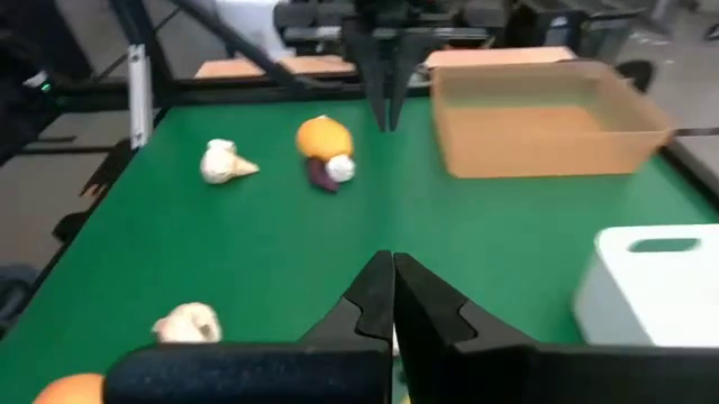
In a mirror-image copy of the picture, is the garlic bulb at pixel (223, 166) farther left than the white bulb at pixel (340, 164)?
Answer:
no
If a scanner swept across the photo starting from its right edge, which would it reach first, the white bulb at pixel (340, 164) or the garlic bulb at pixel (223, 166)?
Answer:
the white bulb
